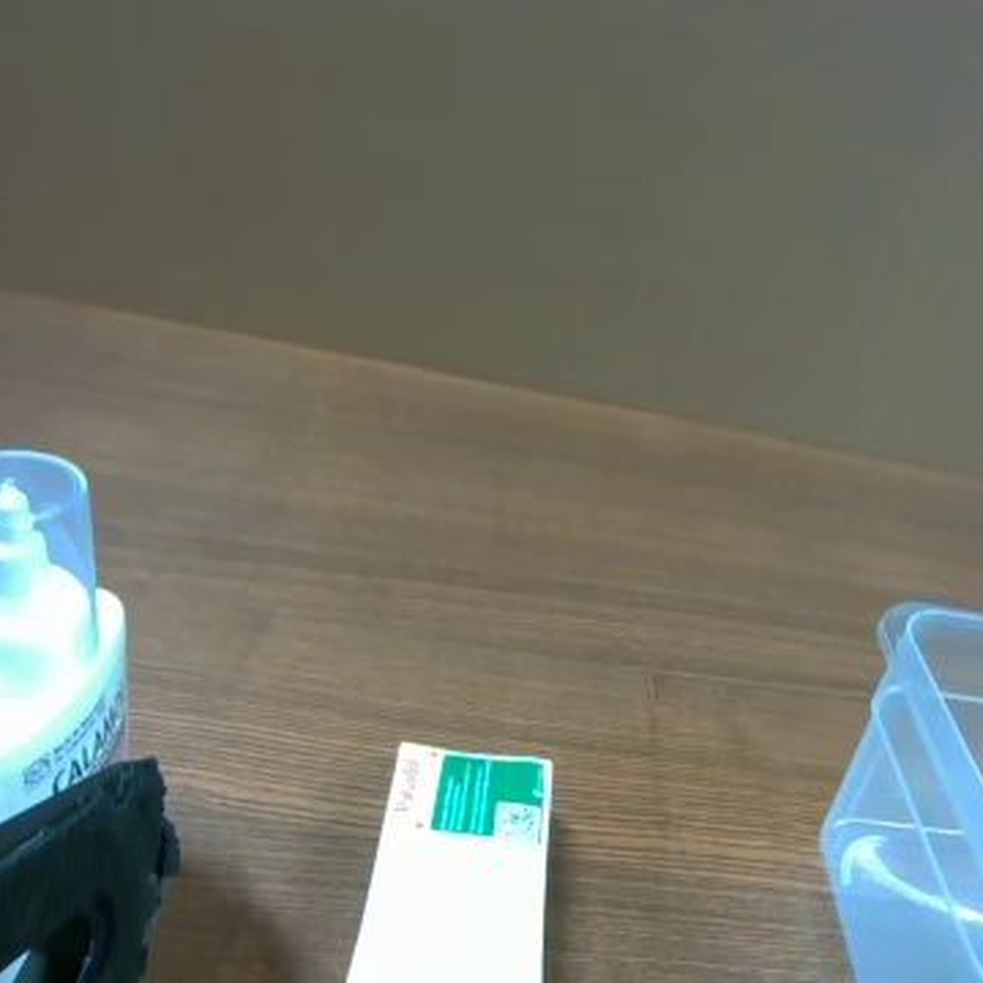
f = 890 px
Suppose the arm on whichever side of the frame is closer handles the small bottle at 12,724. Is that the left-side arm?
yes
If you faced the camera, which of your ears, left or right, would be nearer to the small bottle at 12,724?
right
